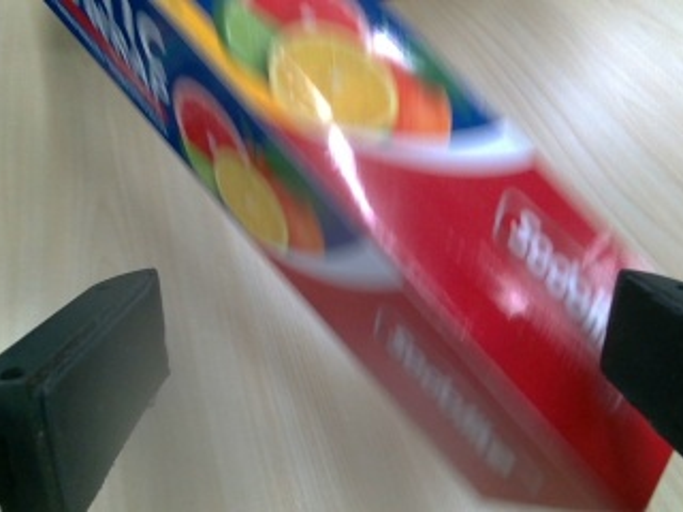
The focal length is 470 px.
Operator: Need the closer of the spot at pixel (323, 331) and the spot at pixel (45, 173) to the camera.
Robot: the spot at pixel (323, 331)
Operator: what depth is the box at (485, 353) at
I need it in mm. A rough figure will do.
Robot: 101 mm
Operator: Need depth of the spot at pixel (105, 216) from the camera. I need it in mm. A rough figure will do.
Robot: 273 mm
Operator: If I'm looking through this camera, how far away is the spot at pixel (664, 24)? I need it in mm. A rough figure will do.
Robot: 360 mm
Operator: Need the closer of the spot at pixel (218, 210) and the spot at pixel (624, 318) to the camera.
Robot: the spot at pixel (624, 318)
